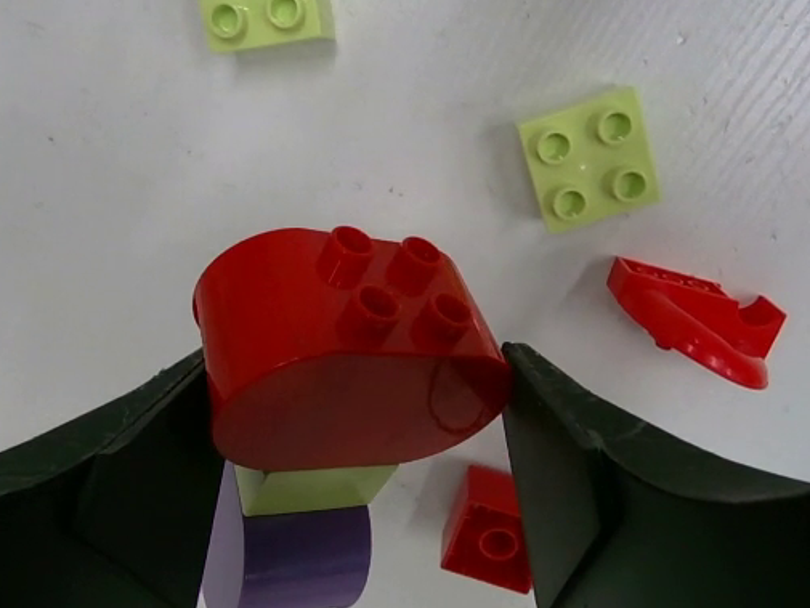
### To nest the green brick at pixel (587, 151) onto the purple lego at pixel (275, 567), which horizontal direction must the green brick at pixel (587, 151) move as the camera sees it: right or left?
Left

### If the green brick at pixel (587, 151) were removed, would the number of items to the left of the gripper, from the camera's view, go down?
No

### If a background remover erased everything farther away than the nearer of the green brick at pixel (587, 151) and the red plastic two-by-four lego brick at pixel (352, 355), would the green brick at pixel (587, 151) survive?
No

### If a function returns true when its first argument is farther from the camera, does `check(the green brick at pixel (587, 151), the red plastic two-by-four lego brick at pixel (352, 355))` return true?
Yes

